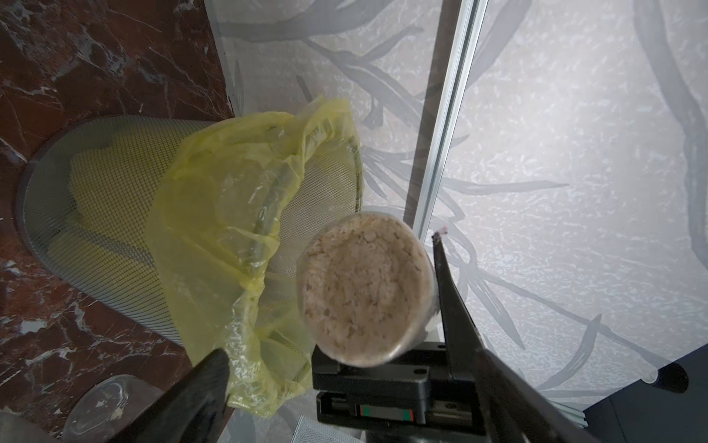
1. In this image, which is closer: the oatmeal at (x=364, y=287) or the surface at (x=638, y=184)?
oatmeal at (x=364, y=287)
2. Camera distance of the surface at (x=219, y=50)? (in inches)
16.4
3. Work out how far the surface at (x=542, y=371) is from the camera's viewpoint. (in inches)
26.6
